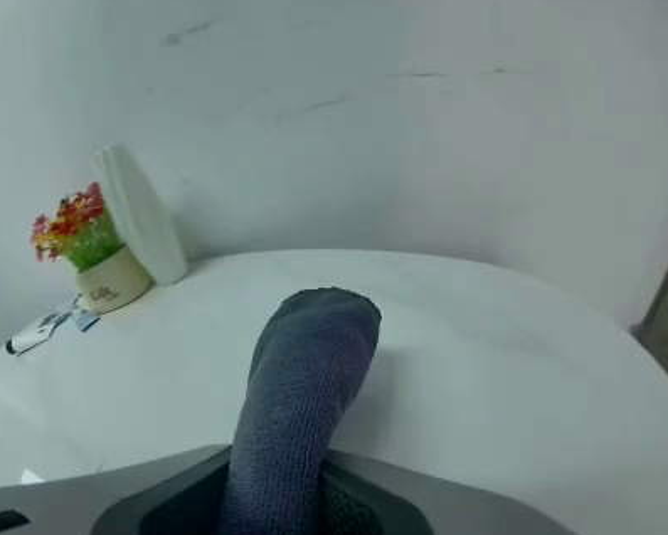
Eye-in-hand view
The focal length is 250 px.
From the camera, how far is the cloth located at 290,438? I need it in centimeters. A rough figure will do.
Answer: 7 cm
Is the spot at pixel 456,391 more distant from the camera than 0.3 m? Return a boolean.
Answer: false
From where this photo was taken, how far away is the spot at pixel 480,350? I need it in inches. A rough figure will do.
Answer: 6 in
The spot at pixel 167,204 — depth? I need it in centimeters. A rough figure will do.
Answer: 35 cm
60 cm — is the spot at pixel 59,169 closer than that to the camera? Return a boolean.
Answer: true
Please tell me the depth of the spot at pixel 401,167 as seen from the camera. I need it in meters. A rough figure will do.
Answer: 0.34 m
